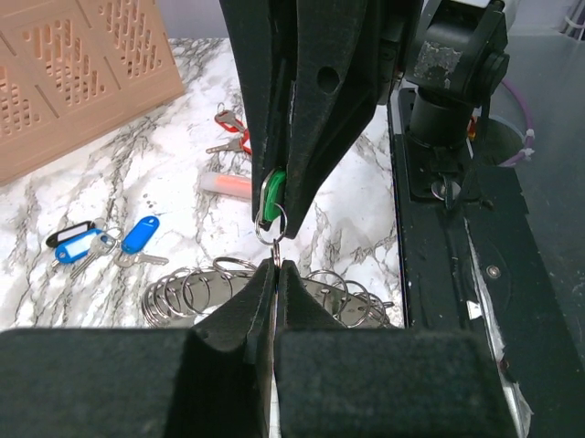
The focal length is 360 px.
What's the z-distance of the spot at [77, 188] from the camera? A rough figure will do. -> 16 in.
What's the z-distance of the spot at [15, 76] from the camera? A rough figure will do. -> 15 in.
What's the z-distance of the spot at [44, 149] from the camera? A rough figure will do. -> 17 in.
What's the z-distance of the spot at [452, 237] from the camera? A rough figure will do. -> 14 in.
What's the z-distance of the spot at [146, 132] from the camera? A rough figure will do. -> 18 in.
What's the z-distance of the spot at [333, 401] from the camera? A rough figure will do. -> 1 in.
